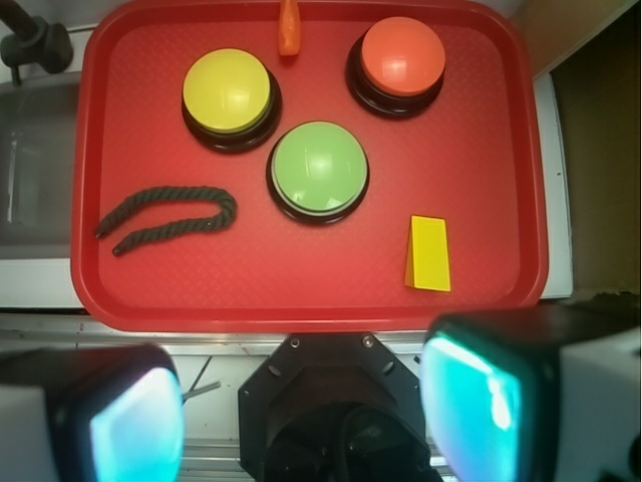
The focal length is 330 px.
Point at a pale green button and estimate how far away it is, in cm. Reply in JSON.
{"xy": [319, 168], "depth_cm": 26.0}
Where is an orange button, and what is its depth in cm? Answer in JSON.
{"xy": [402, 56], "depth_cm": 26.7}
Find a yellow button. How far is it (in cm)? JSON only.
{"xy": [227, 93], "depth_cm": 26.0}
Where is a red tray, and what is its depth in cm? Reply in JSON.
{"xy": [301, 291], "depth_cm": 28.5}
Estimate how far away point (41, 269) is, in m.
0.291
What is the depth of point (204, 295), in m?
0.283
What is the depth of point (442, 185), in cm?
29.5
